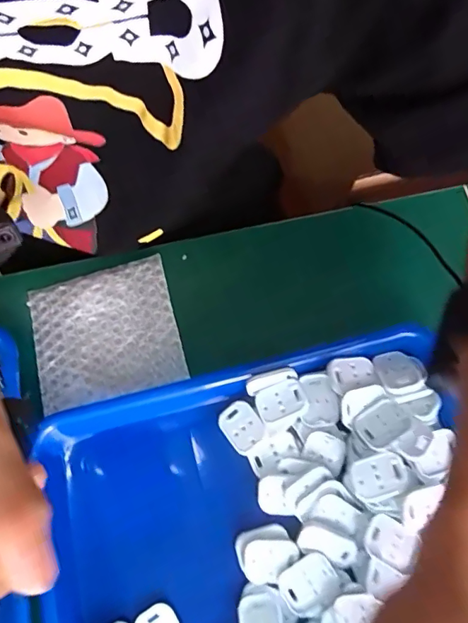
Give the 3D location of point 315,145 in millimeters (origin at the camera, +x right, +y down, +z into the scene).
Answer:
(86, -176, 493)

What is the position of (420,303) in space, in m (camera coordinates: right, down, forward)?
(0.150, -0.007, 0.374)

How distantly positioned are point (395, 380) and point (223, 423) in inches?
5.44

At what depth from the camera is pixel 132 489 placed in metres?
0.364

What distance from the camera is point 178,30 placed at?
250 millimetres

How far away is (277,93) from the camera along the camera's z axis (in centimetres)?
26.8

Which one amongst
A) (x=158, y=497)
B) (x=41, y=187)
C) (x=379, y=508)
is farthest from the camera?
(x=41, y=187)

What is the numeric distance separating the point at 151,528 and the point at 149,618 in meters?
0.058

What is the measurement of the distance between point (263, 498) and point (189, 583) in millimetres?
80

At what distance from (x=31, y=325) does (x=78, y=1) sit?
0.923 ft

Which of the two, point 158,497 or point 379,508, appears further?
point 158,497

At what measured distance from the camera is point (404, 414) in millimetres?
351

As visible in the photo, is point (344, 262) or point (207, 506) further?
point (344, 262)

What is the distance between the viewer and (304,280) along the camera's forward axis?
432 millimetres

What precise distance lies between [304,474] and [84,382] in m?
0.194

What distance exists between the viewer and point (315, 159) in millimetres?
499

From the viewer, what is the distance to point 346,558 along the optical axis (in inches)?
13.11

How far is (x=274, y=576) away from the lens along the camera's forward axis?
33.6 cm

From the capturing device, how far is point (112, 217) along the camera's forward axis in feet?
1.278

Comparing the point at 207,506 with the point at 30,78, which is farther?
the point at 207,506

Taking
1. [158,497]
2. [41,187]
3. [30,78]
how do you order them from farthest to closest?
[41,187] → [158,497] → [30,78]

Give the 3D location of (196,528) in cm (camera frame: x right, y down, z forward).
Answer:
(-2.8, 16.7, 35.8)

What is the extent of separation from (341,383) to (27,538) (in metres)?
0.245
